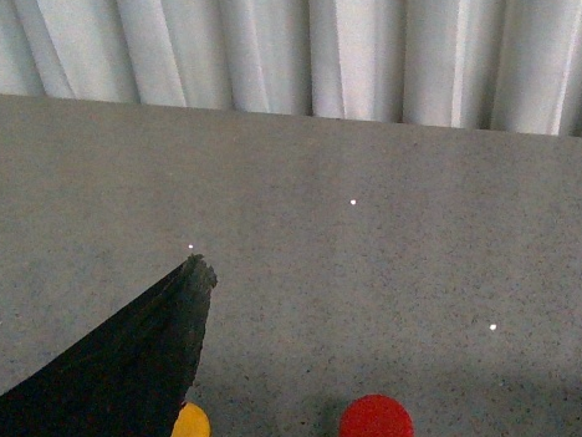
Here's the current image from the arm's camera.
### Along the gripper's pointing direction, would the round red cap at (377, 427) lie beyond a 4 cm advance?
yes

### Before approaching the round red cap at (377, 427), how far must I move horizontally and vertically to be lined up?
0.1 cm left, 16.7 cm down

